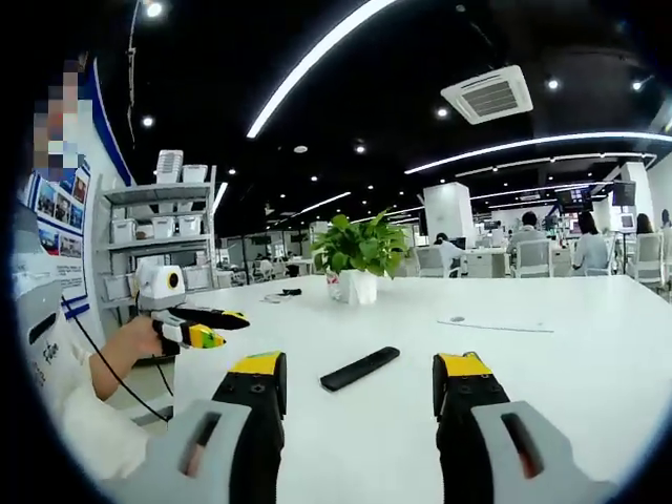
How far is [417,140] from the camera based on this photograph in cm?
347.6

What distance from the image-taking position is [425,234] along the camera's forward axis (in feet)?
19.25

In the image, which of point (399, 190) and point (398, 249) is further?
point (399, 190)

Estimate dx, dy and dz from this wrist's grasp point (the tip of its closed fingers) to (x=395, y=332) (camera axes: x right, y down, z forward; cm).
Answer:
(8.4, 11.8, 36.4)

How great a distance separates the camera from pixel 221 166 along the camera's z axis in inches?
133.90

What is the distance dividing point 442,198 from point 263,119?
15.752 ft

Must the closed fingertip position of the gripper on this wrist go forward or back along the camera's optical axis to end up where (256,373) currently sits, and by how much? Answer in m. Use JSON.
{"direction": "back", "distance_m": 0.055}

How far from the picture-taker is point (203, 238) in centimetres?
194.9

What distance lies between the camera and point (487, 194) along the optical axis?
5531mm

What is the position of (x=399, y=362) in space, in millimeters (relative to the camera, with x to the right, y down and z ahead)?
(76, 179, 344)

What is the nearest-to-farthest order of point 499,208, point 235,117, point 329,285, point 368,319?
point 368,319, point 329,285, point 235,117, point 499,208

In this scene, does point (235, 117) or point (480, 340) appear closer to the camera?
point (480, 340)

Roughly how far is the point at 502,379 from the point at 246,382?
318 millimetres

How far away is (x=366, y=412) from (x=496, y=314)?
0.43 metres

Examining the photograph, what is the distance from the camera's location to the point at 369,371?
31.6 cm

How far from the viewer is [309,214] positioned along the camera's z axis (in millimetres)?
5878

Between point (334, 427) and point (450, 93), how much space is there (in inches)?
103.65

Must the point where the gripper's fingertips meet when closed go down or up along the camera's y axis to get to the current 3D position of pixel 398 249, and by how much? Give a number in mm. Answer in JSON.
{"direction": "up", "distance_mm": 89}

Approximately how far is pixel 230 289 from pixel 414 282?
132.4 centimetres

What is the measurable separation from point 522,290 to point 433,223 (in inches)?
210.52

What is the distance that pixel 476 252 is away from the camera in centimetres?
299.1

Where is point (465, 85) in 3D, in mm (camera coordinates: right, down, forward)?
(1102, -1715, 1489)

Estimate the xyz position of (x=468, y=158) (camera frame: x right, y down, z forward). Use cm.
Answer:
(256.8, -225.5, 415.0)

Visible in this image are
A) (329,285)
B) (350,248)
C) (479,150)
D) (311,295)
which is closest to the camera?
(350,248)

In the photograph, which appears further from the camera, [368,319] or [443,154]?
[443,154]

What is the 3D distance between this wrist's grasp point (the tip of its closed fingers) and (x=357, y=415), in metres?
0.16

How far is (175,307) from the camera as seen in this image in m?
0.26
